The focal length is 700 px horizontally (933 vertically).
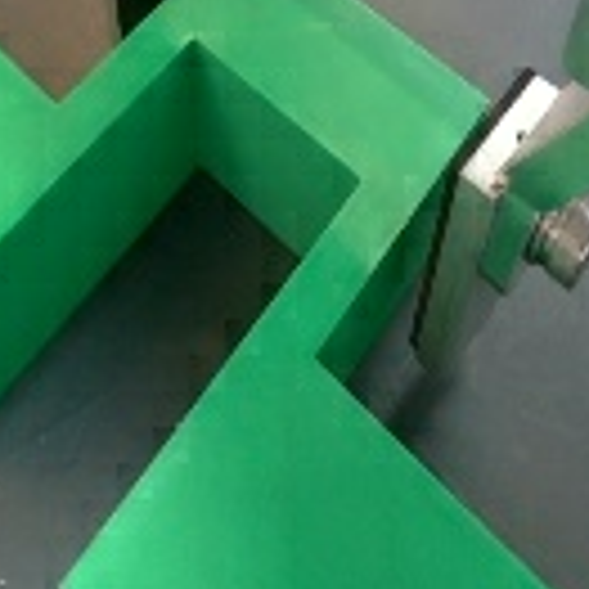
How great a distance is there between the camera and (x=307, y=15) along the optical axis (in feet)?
0.46

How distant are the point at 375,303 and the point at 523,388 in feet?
0.11

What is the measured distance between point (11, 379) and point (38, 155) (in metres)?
0.04

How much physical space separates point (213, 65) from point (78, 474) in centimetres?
6.5

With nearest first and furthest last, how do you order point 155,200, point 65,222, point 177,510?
point 177,510 → point 65,222 → point 155,200

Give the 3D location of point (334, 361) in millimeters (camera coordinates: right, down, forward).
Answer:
(7, 9, 129)

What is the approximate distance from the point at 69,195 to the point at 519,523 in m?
0.10

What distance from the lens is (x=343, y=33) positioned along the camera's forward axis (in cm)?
14.0

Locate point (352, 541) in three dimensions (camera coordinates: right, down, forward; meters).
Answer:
(0.008, 0.026, 0.098)

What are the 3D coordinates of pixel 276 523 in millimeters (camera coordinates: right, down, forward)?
(-3, 24, 99)

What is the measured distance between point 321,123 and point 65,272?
0.06 metres

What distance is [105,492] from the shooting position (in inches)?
5.14

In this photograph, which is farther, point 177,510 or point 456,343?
point 456,343

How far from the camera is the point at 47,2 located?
0.18m

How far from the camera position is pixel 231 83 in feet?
0.45

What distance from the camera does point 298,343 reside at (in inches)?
4.49

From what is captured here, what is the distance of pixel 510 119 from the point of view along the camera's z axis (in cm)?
11.6

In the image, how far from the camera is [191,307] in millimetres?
148

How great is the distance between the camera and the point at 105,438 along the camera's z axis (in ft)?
0.44

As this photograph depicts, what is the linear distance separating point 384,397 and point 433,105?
4.4cm

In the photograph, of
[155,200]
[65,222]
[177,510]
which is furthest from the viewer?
[155,200]

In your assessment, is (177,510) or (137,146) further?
(137,146)
